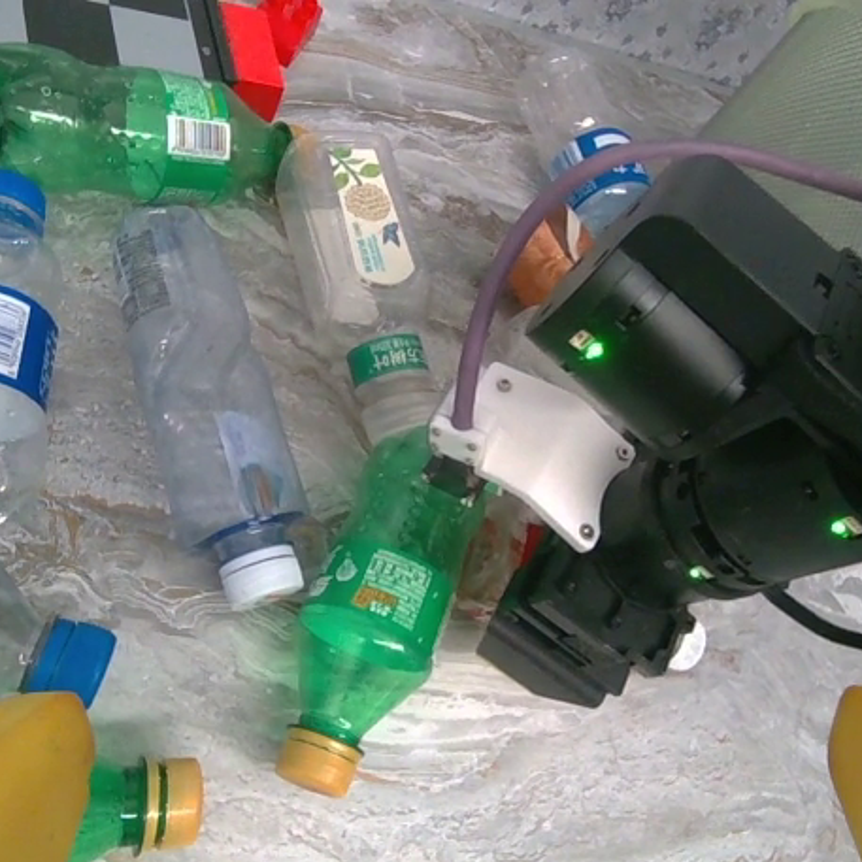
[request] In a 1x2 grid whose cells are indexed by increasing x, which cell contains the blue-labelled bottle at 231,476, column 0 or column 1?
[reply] column 0
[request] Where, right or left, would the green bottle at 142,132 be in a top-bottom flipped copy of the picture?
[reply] left
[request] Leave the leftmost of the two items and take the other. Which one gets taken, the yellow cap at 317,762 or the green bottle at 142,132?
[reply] the yellow cap
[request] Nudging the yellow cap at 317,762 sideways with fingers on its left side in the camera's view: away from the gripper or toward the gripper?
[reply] toward the gripper
